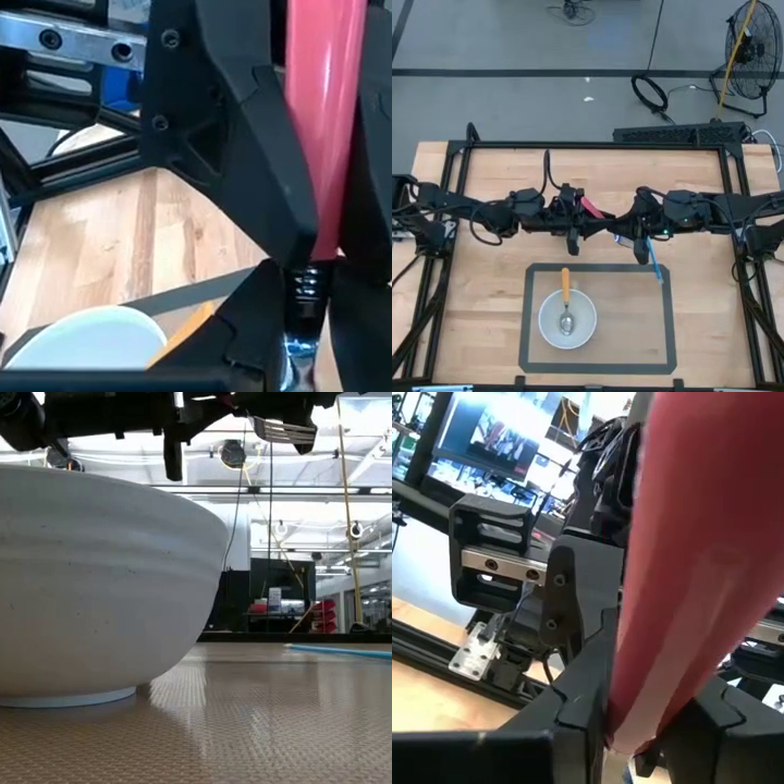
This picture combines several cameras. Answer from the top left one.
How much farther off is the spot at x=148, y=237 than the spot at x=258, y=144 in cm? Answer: About 44.9 centimetres
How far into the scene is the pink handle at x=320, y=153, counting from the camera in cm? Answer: About 9.3 centimetres
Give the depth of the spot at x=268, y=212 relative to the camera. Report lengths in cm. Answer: About 9.0 centimetres
